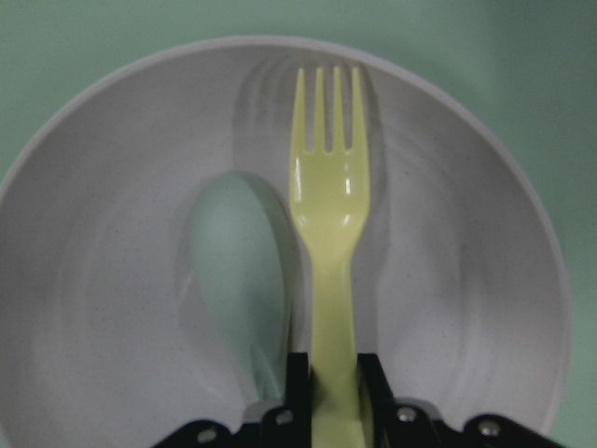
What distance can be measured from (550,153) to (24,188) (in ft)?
0.598

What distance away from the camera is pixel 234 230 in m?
0.151

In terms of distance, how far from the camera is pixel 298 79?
13.9 centimetres

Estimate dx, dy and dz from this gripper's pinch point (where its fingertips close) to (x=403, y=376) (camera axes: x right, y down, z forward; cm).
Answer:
(2.9, 0.2, 1.1)

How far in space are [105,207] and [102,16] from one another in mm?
66

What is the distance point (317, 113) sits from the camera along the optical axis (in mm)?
143

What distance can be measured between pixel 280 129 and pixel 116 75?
0.054 metres

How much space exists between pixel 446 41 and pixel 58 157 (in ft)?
0.445

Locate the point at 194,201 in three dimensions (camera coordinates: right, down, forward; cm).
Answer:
(-3.9, -0.9, 15.9)

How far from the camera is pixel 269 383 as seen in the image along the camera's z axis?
161 mm

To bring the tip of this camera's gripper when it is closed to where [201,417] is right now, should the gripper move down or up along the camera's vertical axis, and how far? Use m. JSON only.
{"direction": "down", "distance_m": 0.020}

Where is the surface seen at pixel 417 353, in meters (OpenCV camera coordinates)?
(0.046, 0.050, 0.170)

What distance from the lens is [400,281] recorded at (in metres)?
0.164

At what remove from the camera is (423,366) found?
171 millimetres

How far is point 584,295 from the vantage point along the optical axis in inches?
6.51

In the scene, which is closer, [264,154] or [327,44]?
[327,44]

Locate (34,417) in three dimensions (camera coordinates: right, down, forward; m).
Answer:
(-0.099, 0.072, 0.160)

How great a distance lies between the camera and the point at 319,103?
14.1 centimetres

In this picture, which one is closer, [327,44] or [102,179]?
[327,44]

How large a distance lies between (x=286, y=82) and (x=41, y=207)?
0.314 feet

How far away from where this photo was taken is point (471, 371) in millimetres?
171

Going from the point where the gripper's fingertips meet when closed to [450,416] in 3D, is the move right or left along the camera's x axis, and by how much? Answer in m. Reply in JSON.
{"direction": "right", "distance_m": 0.049}

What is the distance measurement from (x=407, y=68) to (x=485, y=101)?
0.030 meters

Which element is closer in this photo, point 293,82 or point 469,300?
point 293,82

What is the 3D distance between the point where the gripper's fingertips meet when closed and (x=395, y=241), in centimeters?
5.7
